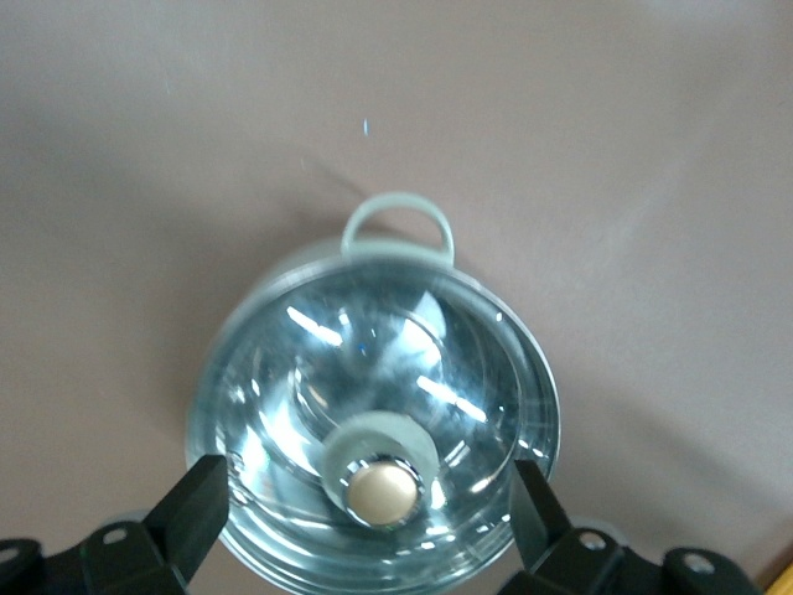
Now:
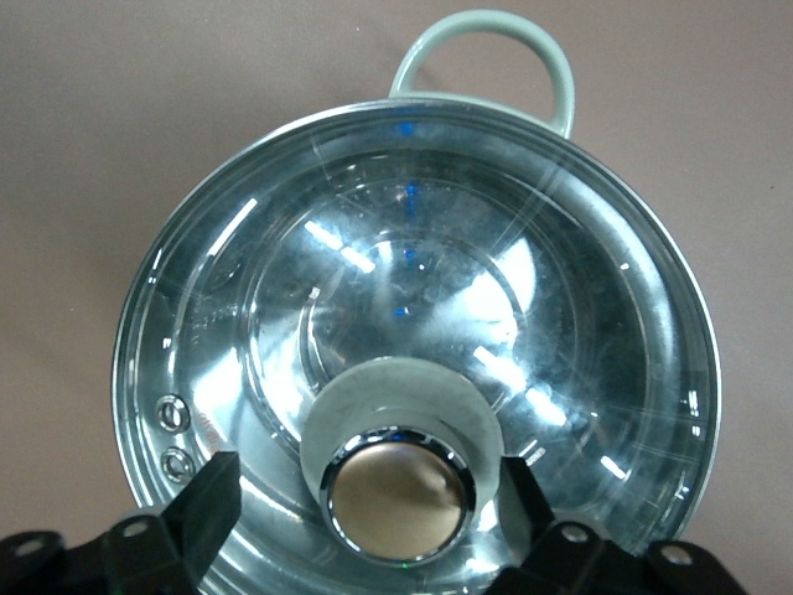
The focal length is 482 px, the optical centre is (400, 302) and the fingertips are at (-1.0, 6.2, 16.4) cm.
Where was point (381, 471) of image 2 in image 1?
[371, 481]
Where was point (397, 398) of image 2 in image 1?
[372, 439]
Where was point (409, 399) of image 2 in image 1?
[379, 438]
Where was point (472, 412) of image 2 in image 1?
[414, 439]
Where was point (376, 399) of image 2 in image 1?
[360, 441]
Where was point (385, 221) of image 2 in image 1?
[342, 302]
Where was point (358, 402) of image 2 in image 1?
[352, 443]
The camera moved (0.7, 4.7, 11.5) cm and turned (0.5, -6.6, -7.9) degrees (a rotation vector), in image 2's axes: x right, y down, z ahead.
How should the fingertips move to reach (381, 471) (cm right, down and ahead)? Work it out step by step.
Match in image 1: (371, 481)
Lens distortion: small, but the point shifts too little to triangulate reliably
Estimated depth ~ 13.9 cm
Right of the camera = (x - centre x) * depth / focal length = (381 - 400) * 13.9 / 482 = -0.5 cm
Down from the camera = (y - centre y) * depth / focal length = (471 - 302) * 13.9 / 482 = 4.9 cm
Offset = (right, down, depth) - fingertips = (-0.5, 4.9, 13.9) - (-1.0, 6.2, 16.4) = (0.5, -1.3, -2.5) cm
Between the fingers? maybe
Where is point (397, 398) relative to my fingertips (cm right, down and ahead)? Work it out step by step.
Match in image 1: (372, 439)
Lens distortion: small
With the camera's turn undone = (372, 439) rotated by (-0.5, 6.6, 7.9) degrees = (409, 442)
Parallax in y = 442 - 398 = 44 px
Pixels from centre = 442 - 302 = 140 px
Depth = (focal length * move down - pixels from centre * move ahead) / parallax = (482 * 4.7 - 140 * 11.5) / 44 = (2265.4 - 1610) / 44 = 655.4 / 44 = 14.9 cm
Right of the camera = (x - centre x) * depth / focal length = (397 - 400) * 14.9 / 482 = -0.1 cm
Down from the camera = (y - centre y) * depth / focal length = (398 - 302) * 14.9 / 482 = 3.0 cm
Offset = (right, down, depth) - fingertips = (-0.1, 3.0, 14.9) - (-1.0, 6.2, 16.4) = (0.9, -3.2, -1.5) cm
Between the fingers? no
